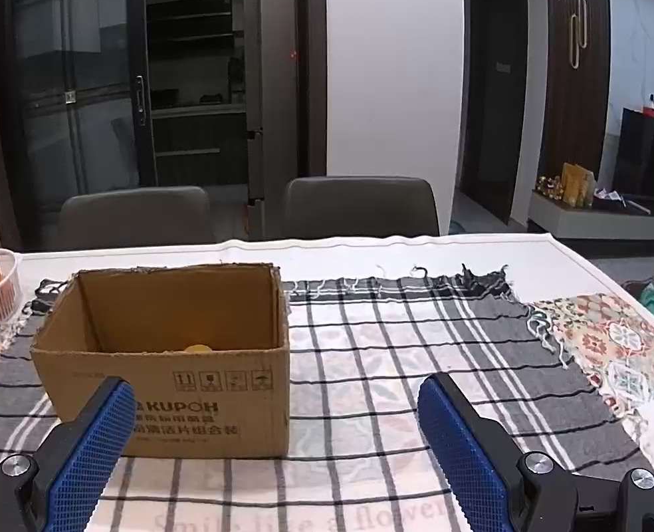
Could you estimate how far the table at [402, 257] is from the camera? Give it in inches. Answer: Depth: 32.3 in.
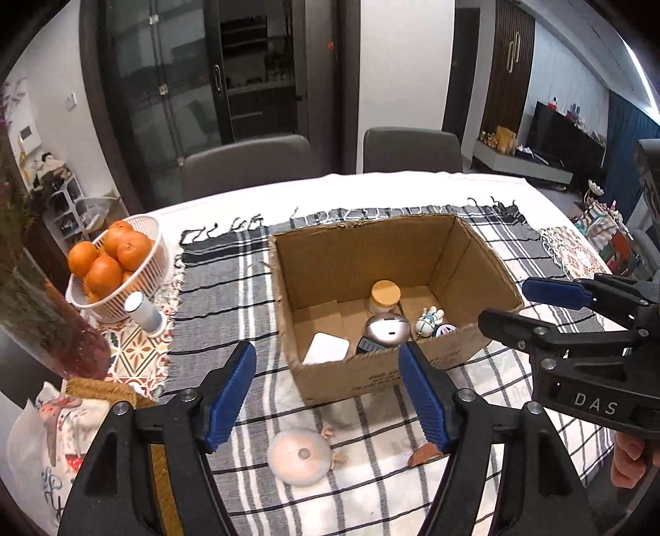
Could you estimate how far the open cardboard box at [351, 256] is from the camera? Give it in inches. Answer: Depth: 12.0 in.
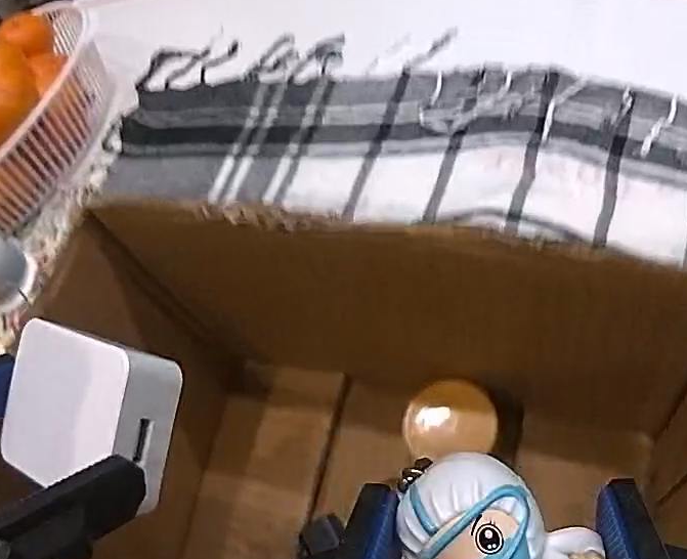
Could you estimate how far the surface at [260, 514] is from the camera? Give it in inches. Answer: Depth: 11.6 in.
